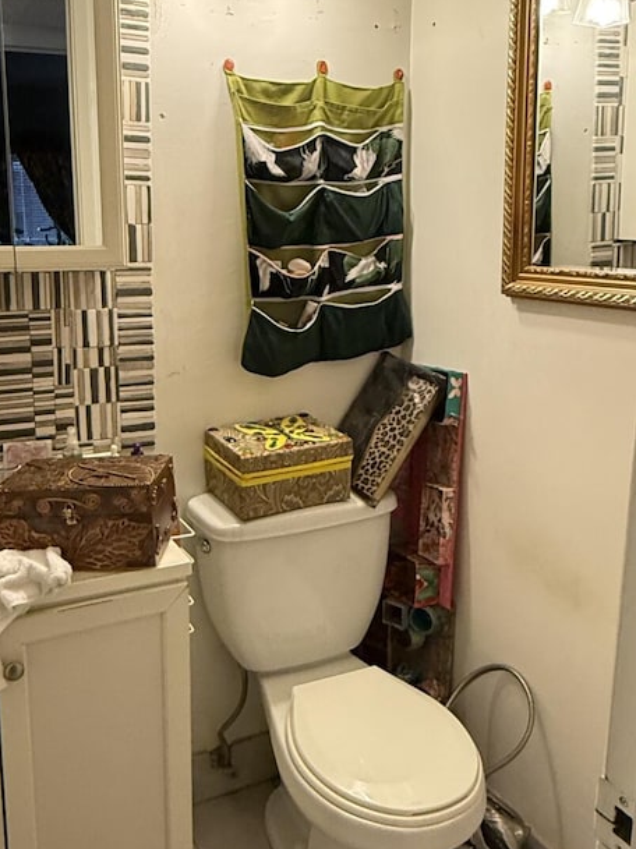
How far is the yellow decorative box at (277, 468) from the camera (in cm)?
184.4
